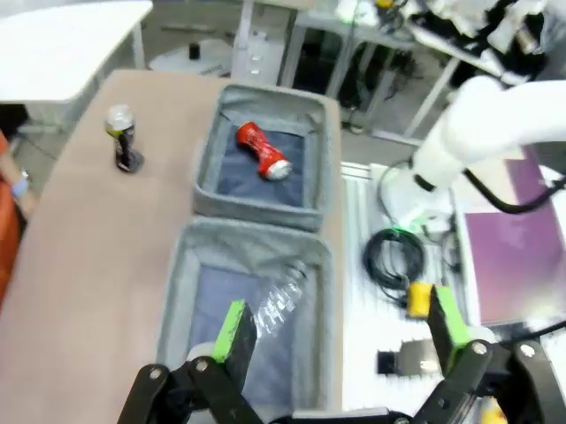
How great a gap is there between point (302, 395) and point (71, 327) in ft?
1.21

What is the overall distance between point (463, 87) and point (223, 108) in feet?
1.61

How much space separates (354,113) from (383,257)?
1414 mm

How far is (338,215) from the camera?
23.63 inches

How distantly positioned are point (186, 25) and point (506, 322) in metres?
3.02

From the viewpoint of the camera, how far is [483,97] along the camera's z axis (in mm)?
463

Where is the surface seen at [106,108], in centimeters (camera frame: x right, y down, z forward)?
(-40.5, -25.0, 63.0)

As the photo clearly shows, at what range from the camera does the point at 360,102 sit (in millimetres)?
1907

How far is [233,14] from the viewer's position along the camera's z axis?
2635 mm

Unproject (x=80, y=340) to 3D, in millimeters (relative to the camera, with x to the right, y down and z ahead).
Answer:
(-313, 191, 398)

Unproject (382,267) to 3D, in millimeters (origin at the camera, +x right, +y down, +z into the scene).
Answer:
(226, 115, 702)

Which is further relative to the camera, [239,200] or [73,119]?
[73,119]

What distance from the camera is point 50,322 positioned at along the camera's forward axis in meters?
0.40

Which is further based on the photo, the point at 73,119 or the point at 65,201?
the point at 73,119

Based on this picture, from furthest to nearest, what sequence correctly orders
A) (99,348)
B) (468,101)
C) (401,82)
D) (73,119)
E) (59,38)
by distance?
(401,82) → (73,119) → (59,38) → (468,101) → (99,348)

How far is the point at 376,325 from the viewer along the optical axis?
651 millimetres

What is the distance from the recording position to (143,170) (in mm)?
569

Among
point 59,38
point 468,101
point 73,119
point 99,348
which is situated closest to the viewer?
point 99,348

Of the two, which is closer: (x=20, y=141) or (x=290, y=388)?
(x=290, y=388)

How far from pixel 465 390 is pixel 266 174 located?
0.53 metres

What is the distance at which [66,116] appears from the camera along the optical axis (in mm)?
1603

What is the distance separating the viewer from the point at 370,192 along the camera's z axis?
2.701 feet

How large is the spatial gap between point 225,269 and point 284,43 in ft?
5.07
